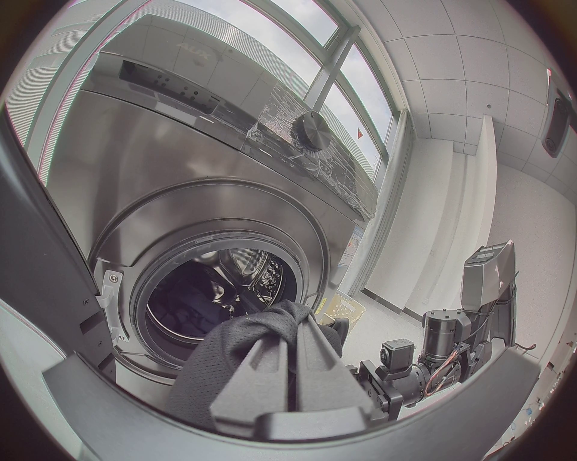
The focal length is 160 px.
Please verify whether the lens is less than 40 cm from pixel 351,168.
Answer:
Yes.
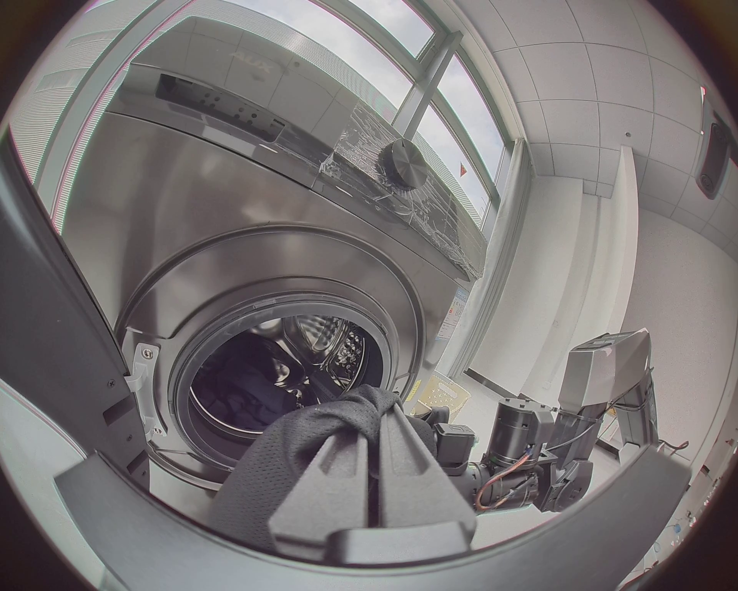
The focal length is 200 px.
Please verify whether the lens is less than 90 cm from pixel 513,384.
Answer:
No.
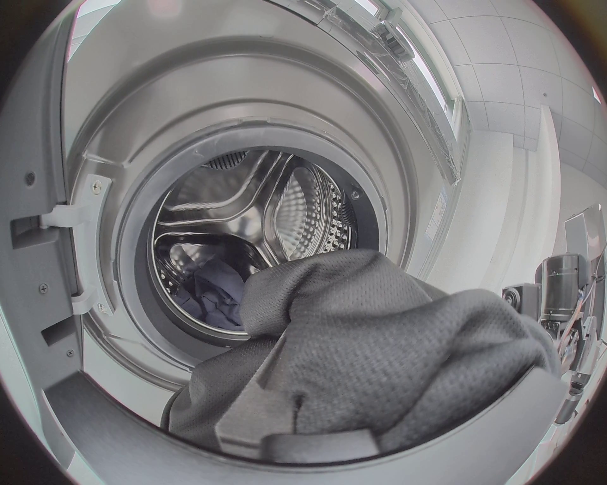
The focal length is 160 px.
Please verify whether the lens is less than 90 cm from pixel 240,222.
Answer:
Yes.
